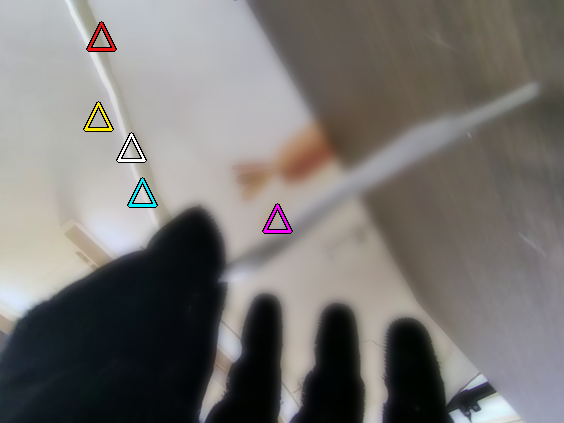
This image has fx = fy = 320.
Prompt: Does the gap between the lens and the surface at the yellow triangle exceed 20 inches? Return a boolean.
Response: False

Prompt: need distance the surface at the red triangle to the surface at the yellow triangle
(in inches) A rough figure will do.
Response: Around 3 inches

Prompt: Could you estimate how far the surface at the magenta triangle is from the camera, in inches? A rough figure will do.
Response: Around 19 inches

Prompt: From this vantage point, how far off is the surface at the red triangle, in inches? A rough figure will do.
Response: Around 14 inches

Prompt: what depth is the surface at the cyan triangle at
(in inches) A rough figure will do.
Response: Around 16 inches

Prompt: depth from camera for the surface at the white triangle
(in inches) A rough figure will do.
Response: Around 15 inches

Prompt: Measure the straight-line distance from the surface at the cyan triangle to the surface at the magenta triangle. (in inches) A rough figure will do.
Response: Around 8 inches

